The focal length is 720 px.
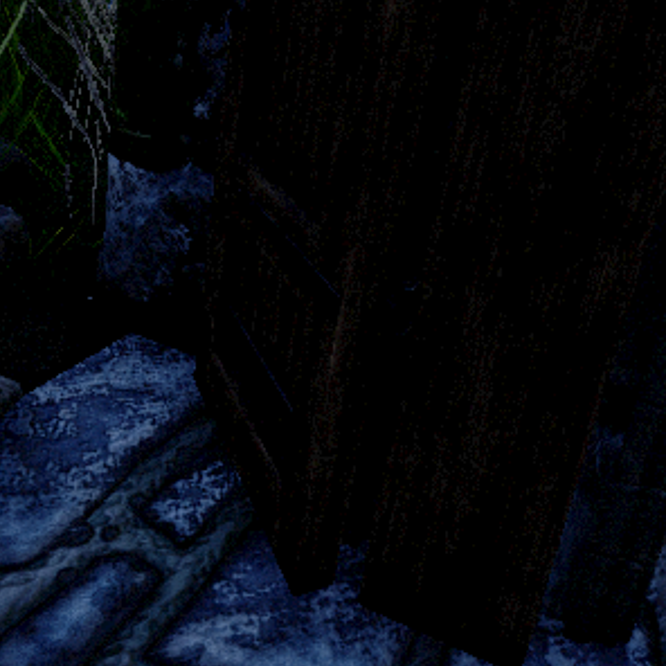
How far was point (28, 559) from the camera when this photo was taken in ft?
5.63

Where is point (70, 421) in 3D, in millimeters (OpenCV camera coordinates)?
(-652, 191, 2090)

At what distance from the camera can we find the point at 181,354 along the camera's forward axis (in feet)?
7.91

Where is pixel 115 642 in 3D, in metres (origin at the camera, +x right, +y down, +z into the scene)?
(-0.38, 0.54, 1.57)

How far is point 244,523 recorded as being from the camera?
185 centimetres

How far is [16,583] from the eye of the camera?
65.6 inches

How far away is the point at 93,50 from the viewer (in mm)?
4905

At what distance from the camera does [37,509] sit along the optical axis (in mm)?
1830

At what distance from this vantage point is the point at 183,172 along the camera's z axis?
215 cm

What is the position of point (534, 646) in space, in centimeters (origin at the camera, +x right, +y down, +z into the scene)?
(44, 63, 162)

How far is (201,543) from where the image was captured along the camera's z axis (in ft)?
5.86

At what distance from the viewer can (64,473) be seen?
193 centimetres
